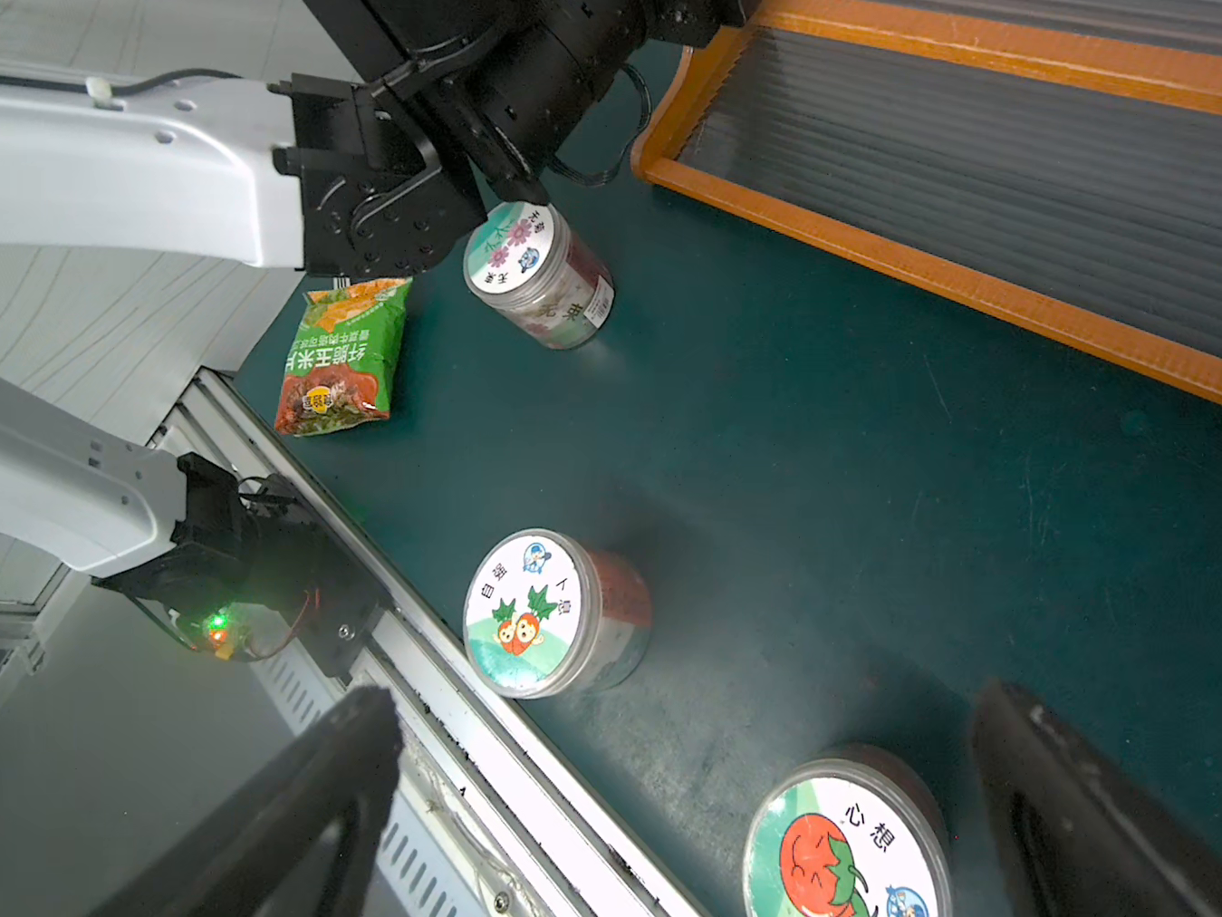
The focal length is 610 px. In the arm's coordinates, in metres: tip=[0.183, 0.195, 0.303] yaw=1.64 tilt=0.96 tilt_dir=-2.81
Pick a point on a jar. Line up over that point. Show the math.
Jar: at (531, 268)
Where the gripper would land: (865, 708)
Error right in the image ≈ -0.189 m
Error up in the image ≈ 0.259 m
Image right, in the arm's axes = (cos(yaw), sin(yaw)) = (cos(1.64), sin(1.64)) = (-0.069, 0.998)
Image up, in the arm's axes = (-sin(yaw), cos(yaw)) = (-0.998, -0.069)
Move = error right × image right + error up × image up = -0.189 × (-0.069, 0.998) + 0.259 × (-0.998, -0.069) = (-0.245, -0.206) m
Target = tip + move = (0.183, 0.195) + (-0.245, -0.206) = (-0.062, -0.011) m
Distance to move = √((-0.245)² + (-0.206)²) = 0.320 m
Lined up to begin with (within 0.02 m)? 0.320 ≥ 0.02, so no
